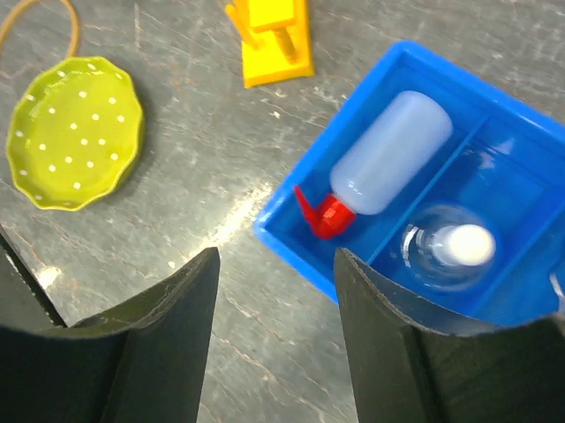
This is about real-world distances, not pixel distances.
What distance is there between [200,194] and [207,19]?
21.6 cm

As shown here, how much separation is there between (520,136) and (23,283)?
55.3 cm

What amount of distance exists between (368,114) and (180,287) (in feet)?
0.789

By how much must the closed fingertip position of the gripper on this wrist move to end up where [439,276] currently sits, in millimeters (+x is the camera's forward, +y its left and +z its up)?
(118, -125, -29)

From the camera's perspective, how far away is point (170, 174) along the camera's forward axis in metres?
0.401

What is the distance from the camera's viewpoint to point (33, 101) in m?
0.443

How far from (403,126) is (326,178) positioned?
78 mm

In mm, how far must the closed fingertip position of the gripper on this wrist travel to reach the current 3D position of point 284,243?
128

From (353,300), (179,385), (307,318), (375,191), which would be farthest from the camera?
(307,318)

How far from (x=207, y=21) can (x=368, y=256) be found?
1.105 feet

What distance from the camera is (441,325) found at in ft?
0.228

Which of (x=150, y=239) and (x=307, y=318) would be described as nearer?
(x=307, y=318)

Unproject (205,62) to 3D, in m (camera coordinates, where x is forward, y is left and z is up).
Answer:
(0.410, 0.090, 0.180)

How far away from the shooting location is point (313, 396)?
334 millimetres

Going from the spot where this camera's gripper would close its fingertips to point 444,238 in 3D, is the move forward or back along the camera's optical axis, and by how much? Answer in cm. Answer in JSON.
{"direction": "forward", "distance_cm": 8.9}

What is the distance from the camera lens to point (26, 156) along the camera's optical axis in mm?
440

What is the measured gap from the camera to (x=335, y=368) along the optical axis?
333 millimetres

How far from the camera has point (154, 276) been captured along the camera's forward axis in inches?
15.35

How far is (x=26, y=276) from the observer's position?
43.1 centimetres

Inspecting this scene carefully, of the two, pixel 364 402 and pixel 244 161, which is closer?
pixel 364 402

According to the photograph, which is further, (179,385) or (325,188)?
(325,188)

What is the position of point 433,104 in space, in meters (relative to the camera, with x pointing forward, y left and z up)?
(0.282, -0.125, 0.089)

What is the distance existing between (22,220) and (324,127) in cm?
40.3

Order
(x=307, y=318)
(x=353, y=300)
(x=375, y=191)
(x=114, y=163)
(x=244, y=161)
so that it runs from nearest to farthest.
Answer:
(x=353, y=300) → (x=375, y=191) → (x=307, y=318) → (x=244, y=161) → (x=114, y=163)

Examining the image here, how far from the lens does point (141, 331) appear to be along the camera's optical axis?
6.9 centimetres

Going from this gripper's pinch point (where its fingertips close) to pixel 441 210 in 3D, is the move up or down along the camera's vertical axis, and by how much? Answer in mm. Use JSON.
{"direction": "up", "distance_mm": 22}

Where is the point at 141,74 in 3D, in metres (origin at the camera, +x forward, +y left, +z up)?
(0.429, 0.174, 0.173)
